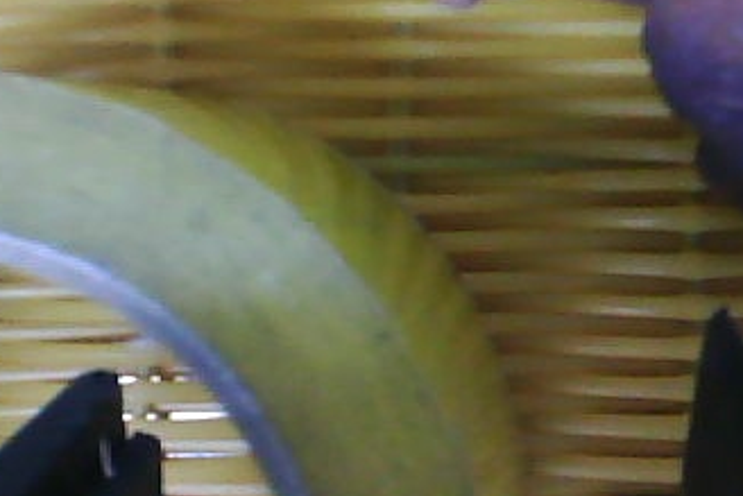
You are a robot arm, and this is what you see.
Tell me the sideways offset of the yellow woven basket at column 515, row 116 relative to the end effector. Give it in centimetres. 1.3 cm right
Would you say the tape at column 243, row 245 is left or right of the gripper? left
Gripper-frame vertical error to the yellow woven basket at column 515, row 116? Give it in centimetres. 2.2 cm up
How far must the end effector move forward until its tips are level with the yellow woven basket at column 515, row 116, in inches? about 1.7 in
